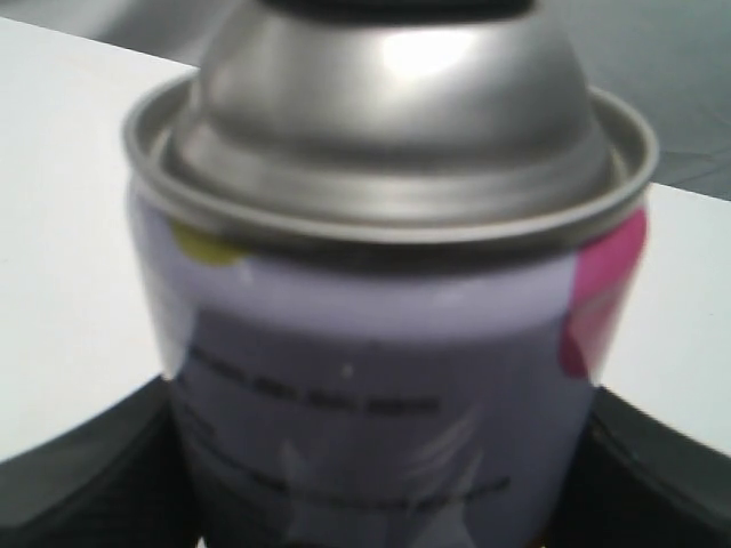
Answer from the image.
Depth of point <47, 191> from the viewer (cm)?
30.9
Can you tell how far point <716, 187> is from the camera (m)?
0.555
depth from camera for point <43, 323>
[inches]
9.0
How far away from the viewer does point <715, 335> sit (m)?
0.222
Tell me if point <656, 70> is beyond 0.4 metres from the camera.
yes
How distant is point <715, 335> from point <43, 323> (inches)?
10.5
